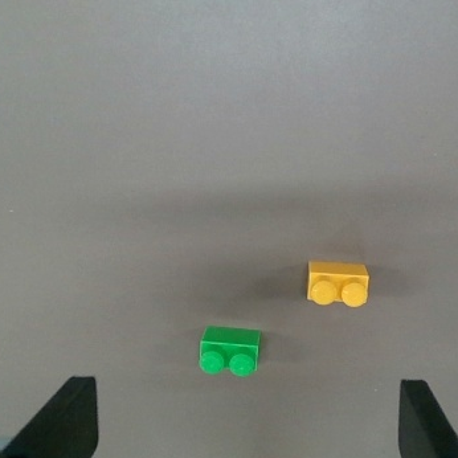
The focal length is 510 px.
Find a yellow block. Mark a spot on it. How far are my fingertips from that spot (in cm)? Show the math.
Where the fingertips would meet: pixel (251, 390), depth ≈ 16.4 cm
Yellow block: pixel (334, 282), depth ≈ 53.1 cm
Forward = object depth − fingertip depth = 53.1 − 16.4 = 36.7 cm
Right of the fingertips ≈ 6.3 cm
Down from the fingertips ≈ 2.7 cm
Total distance = √(forward² + right² + down²) = √(36.7² + 6.3² + 2.7²) = 37.3 cm
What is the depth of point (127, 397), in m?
0.605
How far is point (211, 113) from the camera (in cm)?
53.4
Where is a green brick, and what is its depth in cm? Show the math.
Location: (228, 348)
Edge pixels: (200, 349), (258, 354)
Size in pixels = √((258 − 200)² + (354 − 349)²) = 58 px
True size ≈ 6.2 cm
Depth = focal length × true size ÷ size in pixels = 510 × 6.2 ÷ 58 = 54.5 cm
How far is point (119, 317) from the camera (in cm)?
58.3
